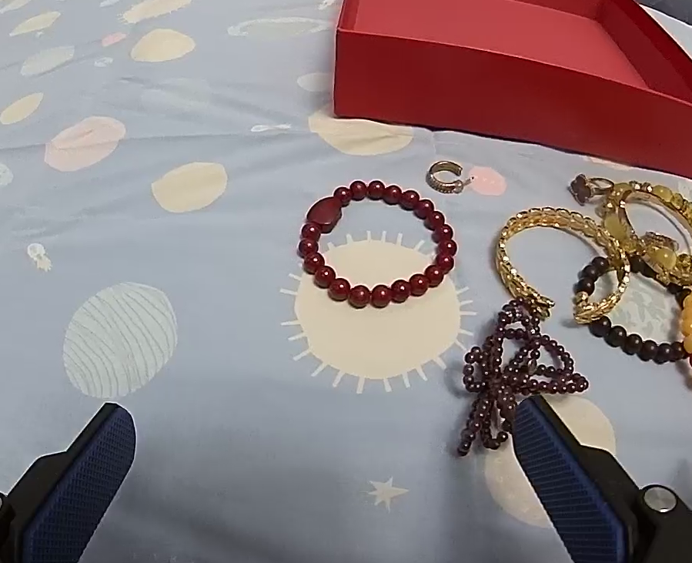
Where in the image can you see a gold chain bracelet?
(503, 263)

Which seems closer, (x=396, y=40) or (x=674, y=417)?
(x=674, y=417)

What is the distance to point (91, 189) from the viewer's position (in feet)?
0.664

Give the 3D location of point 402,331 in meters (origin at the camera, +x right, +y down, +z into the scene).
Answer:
(0.020, 0.018, 0.168)

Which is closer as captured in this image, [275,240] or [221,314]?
[221,314]

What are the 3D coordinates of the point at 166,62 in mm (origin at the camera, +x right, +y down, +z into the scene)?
(-117, -143, 272)

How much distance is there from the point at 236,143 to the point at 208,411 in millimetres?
135

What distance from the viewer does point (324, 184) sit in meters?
0.209

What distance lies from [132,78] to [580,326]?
0.937 feet

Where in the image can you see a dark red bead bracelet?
(376, 296)

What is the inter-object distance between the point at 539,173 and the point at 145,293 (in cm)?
19.2

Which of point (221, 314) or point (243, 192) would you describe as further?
point (243, 192)

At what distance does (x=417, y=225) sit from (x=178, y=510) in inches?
5.65

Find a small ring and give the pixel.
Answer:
(446, 174)

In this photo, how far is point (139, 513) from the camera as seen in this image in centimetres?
12.5

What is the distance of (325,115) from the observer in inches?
9.44

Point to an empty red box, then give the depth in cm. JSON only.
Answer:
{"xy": [525, 65], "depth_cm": 19.7}

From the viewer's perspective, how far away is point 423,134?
0.233 m

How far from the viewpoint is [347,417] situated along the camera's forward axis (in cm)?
14.9

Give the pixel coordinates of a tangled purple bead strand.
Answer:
(519, 371)

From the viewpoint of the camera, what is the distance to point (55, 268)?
0.175m

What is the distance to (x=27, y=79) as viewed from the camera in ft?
0.875
